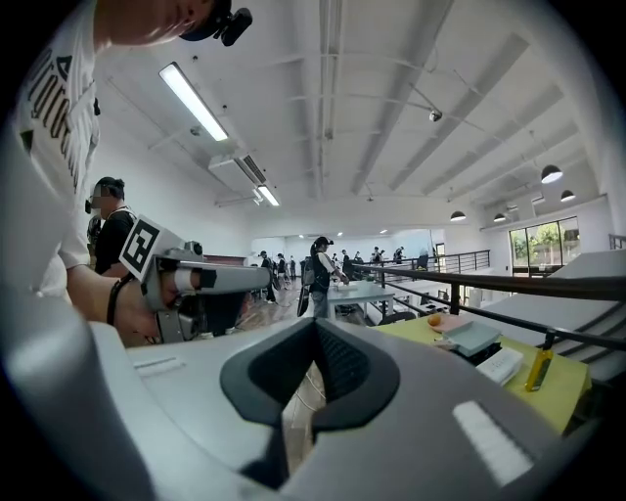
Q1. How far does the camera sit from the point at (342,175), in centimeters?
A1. 409 cm.

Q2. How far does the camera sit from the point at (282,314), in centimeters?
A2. 321 cm.

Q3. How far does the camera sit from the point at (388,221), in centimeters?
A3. 501 cm.

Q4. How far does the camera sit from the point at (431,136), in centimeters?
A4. 246 cm.

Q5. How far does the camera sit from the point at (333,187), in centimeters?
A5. 470 cm.

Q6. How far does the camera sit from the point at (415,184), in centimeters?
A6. 454 cm.

